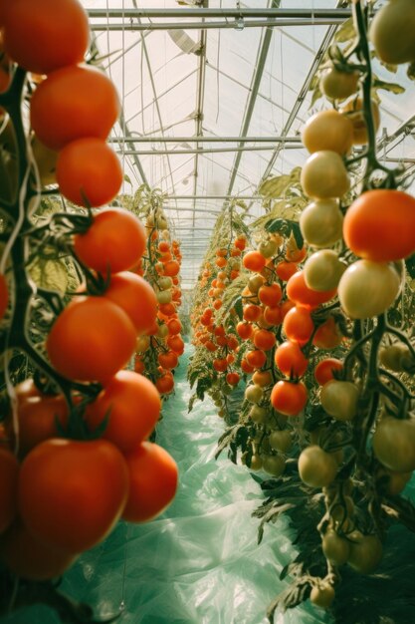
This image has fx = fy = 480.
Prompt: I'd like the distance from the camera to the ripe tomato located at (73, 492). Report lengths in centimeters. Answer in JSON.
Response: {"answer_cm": 27.3}

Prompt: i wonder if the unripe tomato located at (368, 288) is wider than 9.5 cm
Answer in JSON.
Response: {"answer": false}

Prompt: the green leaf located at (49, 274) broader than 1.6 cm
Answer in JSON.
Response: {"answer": true}

